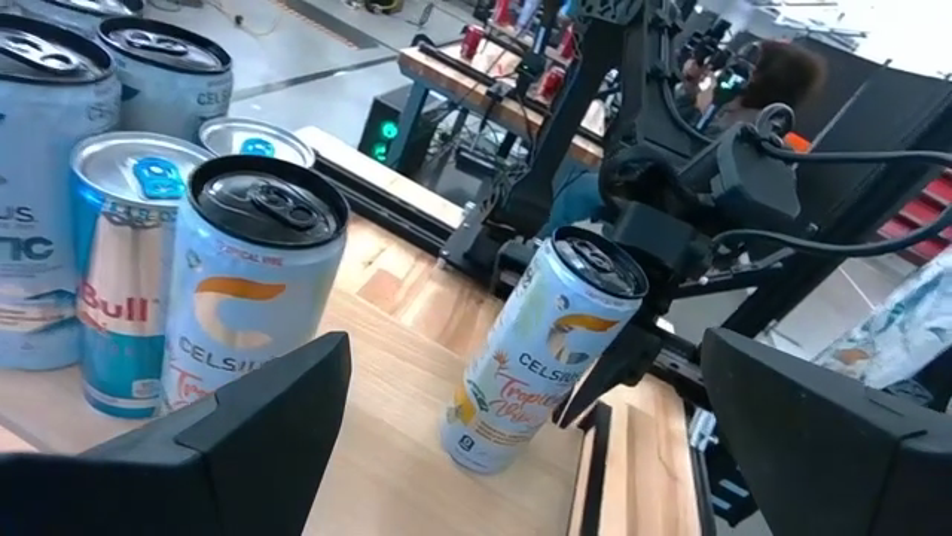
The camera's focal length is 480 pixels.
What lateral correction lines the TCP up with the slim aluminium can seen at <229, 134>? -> left: 13.0 centimeters
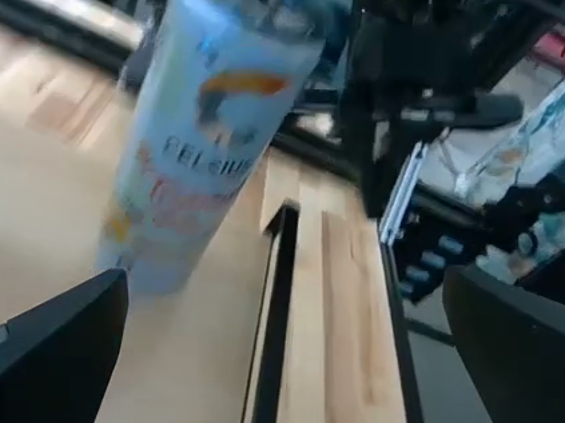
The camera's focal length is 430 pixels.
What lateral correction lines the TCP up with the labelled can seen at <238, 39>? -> left: 1.2 centimeters
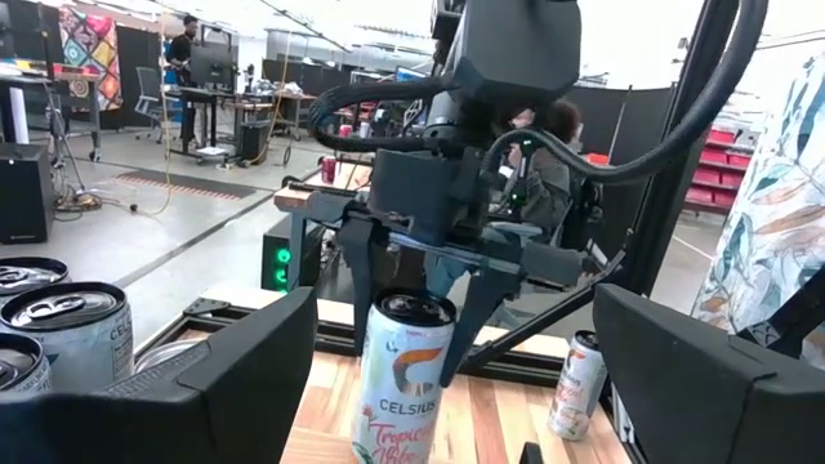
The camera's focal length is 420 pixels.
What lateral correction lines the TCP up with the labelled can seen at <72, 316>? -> left: 19.1 centimeters
